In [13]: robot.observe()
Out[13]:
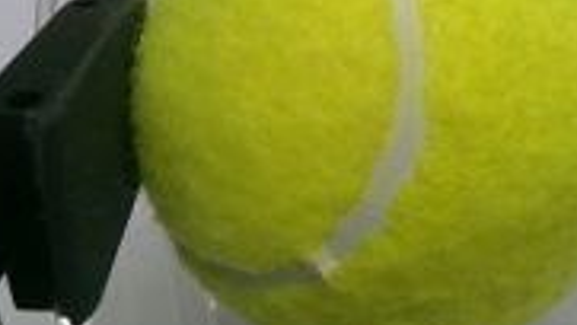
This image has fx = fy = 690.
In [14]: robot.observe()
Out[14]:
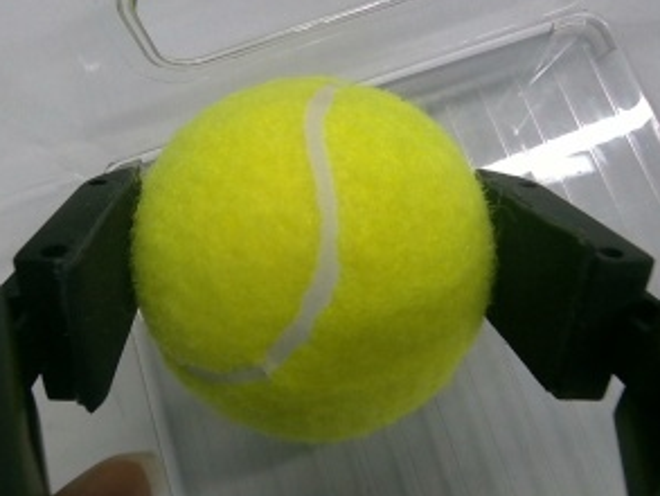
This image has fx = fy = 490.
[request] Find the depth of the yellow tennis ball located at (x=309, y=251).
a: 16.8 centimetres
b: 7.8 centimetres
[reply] b
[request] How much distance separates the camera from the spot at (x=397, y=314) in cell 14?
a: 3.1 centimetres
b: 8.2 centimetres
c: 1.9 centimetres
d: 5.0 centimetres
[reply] b
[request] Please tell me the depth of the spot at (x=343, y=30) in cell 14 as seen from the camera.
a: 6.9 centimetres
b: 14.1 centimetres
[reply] b
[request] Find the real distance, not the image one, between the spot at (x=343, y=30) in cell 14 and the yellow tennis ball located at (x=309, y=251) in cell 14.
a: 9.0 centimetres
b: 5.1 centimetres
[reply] a
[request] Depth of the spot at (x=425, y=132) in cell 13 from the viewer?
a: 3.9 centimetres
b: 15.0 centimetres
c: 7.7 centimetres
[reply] c
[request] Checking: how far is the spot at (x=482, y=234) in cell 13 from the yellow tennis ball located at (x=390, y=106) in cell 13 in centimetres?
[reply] 1.9 centimetres
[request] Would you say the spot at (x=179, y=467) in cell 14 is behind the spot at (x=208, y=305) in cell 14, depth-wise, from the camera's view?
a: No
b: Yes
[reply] b
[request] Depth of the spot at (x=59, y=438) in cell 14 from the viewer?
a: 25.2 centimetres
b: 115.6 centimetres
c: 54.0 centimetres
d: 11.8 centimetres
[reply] d
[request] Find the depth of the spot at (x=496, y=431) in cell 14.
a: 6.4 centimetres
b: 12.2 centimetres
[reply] b
